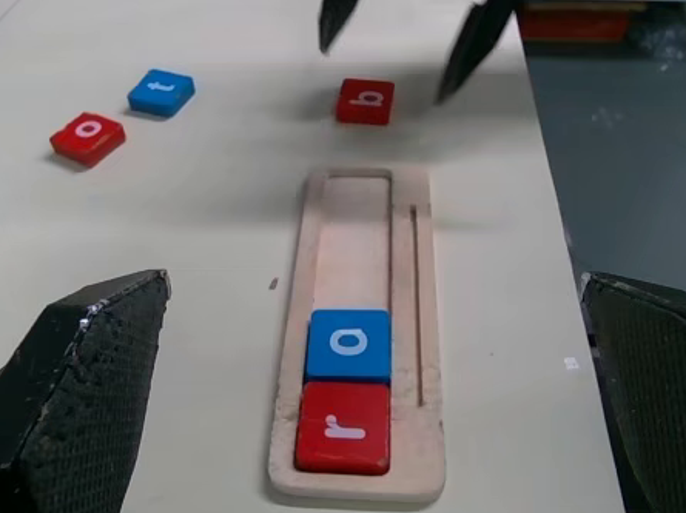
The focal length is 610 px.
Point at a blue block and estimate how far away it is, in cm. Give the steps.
Pixel: (349, 342)
Edge pixels: (309, 346), (390, 346)
Size in pixels = 390 - 309 = 81 px
True size ≈ 3.1 cm
Distance from the camera = focal length × true size / size in pixels = 610 × 3.1 / 81 = 23.3 cm
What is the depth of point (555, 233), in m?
0.28
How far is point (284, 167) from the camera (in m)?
0.32
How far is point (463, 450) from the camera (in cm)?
21.3
